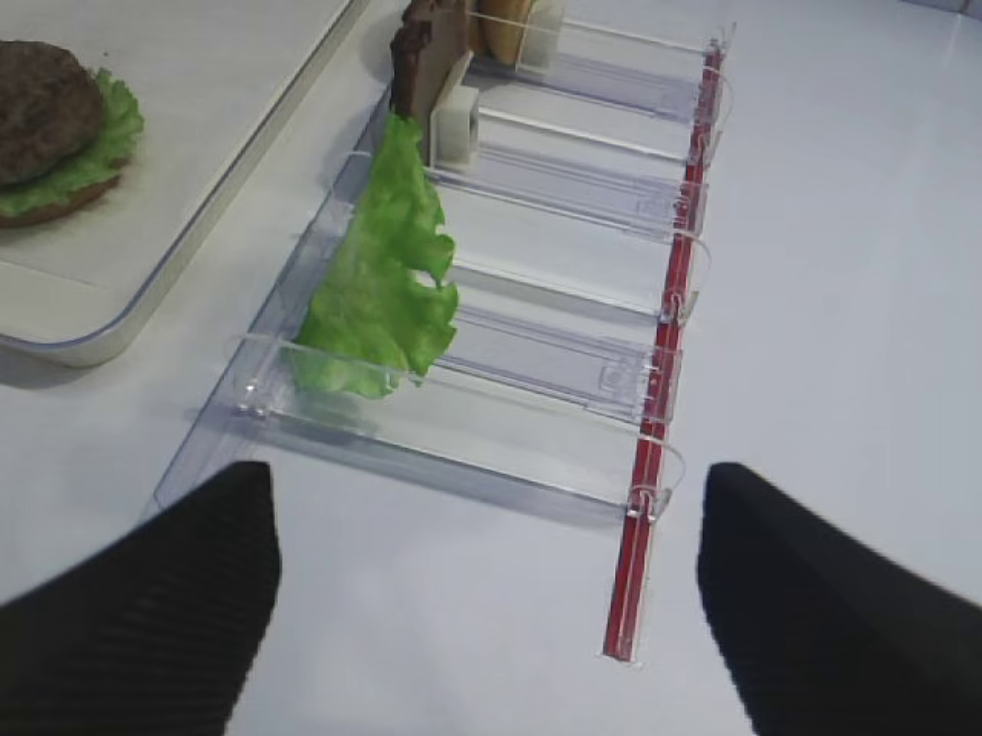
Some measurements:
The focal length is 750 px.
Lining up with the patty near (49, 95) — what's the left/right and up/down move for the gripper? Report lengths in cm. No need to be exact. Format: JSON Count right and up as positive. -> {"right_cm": -21, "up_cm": 5}
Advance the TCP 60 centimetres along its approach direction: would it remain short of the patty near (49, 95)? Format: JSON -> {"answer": false}
